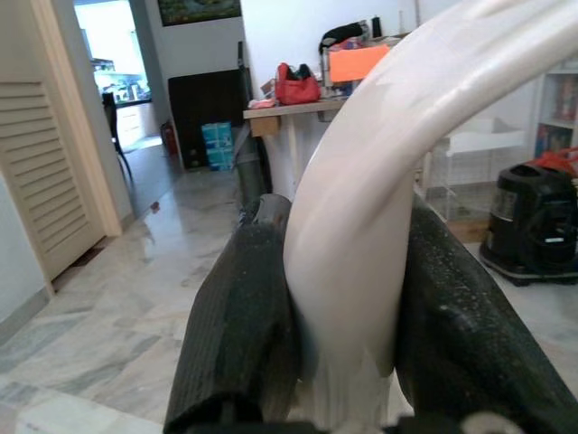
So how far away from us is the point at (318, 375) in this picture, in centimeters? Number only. 6.8
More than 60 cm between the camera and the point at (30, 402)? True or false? True.
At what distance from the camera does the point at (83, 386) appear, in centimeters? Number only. 113.5
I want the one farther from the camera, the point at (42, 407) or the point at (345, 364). point at (42, 407)
